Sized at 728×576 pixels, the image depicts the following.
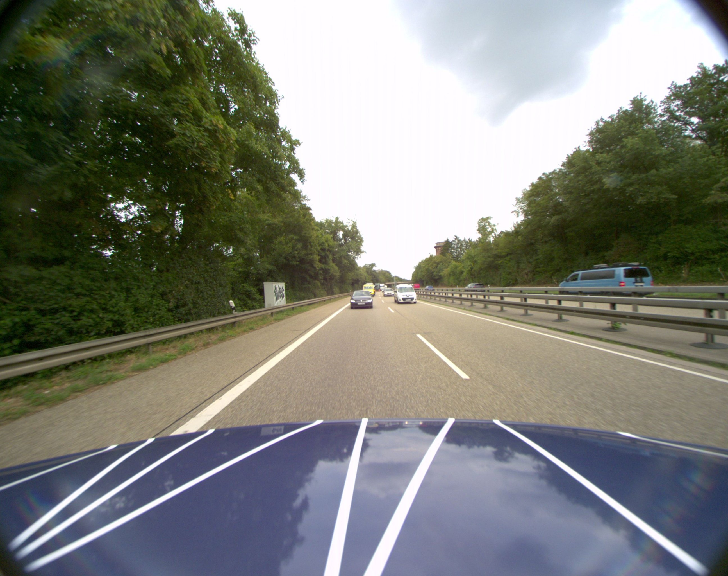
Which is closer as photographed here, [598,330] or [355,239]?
[598,330]

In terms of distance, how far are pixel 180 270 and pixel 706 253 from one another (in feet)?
110

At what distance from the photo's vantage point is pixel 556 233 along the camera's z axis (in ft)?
105

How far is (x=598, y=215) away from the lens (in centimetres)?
2443

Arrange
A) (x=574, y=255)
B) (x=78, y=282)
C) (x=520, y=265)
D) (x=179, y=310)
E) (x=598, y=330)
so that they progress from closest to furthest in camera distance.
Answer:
1. (x=78, y=282)
2. (x=598, y=330)
3. (x=179, y=310)
4. (x=574, y=255)
5. (x=520, y=265)

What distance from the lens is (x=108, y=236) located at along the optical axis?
8569 millimetres

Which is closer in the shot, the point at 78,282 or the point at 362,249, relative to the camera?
the point at 78,282

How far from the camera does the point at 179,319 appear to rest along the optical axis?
30.4 feet

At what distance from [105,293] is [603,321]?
13.6 metres

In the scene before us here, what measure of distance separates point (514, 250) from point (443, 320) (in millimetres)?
41999

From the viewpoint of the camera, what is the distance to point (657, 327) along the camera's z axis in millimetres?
5828

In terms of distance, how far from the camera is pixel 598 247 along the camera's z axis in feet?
102

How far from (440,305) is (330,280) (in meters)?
29.8

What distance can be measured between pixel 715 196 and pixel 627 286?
37.7 ft

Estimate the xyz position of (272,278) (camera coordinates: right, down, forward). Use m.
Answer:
(-8.28, -1.09, 22.76)

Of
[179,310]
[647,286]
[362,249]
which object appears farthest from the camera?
[362,249]

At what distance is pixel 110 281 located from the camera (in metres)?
7.27

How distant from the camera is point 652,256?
2207 cm

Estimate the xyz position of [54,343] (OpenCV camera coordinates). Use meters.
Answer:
(-6.95, 1.16, 5.71)

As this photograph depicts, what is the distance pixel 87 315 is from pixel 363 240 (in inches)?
2389

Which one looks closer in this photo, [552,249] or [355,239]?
[552,249]

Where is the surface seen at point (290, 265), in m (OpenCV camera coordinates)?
(-7.52, -2.58, 25.67)

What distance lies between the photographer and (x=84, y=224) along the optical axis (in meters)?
6.78
